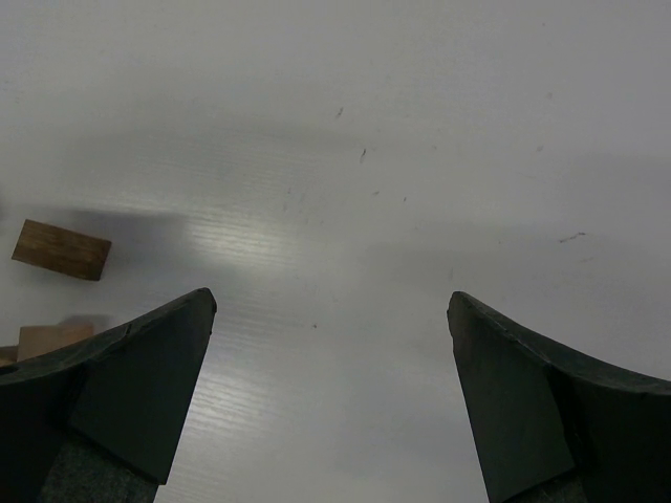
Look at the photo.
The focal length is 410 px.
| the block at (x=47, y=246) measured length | 6.1 centimeters |
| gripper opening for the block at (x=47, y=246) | 2.9 centimeters |
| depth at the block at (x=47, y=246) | 28.2 centimeters |
